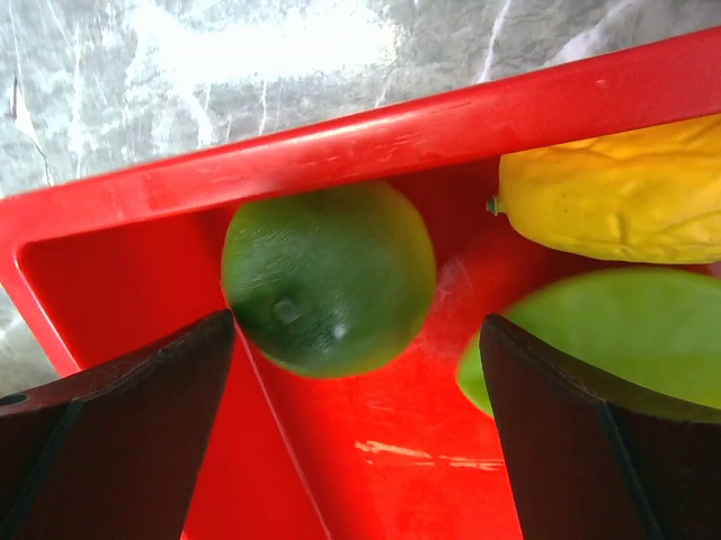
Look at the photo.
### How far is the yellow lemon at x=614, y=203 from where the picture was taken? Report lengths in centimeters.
11.3

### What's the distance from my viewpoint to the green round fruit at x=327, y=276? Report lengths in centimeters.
12.7

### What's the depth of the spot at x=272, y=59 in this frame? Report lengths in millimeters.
163

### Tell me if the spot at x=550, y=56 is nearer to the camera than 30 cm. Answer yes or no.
yes

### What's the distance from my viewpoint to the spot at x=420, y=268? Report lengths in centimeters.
13.9

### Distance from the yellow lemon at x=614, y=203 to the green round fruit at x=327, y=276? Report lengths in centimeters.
7.9

